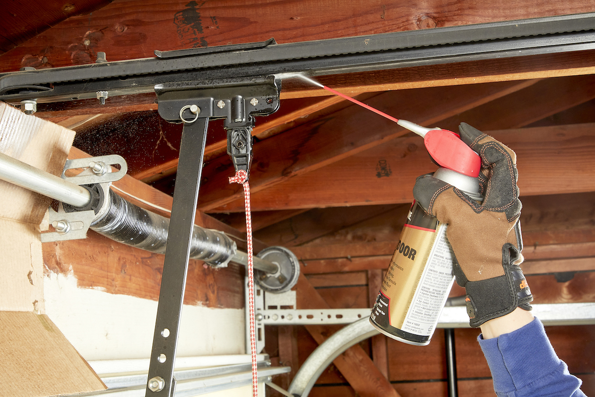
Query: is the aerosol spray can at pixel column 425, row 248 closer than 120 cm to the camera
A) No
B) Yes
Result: B
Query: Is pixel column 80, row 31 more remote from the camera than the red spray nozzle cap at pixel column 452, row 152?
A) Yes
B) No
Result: A
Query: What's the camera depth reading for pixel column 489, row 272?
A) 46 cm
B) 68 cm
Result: B
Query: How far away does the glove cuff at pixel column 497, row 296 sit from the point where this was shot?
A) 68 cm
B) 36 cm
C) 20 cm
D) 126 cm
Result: A
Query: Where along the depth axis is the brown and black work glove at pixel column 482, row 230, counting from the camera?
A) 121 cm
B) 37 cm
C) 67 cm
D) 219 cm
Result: C
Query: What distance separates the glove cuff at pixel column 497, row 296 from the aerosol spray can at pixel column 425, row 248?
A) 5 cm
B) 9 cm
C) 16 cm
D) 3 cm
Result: B
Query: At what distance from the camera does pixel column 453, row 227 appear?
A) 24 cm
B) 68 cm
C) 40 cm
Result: B
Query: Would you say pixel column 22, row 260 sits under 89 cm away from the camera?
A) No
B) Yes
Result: B
